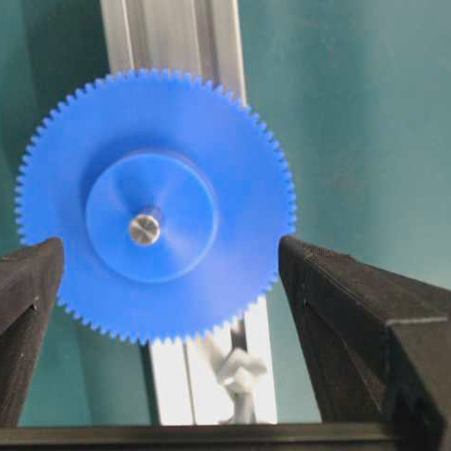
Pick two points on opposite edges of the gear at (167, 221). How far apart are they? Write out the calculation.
Physical span ≈ 11.9 cm
Edges: (84, 87), (229, 320)
Span in pixels = sqrt((229 - 84)^2 + (320 - 87)^2) = 274 px
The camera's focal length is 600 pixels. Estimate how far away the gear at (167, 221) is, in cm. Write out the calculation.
Depth = focal length * physical span / span in pixels = 600 * 11.9 / 274 = 26.1 cm
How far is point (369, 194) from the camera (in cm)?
30.4
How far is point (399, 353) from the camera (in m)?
0.089
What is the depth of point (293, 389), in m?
0.331
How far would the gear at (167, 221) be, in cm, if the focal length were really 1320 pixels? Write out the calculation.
Depth = focal length * physical span / span in pixels = 1320 * 11.9 / 274 = 57.3 cm
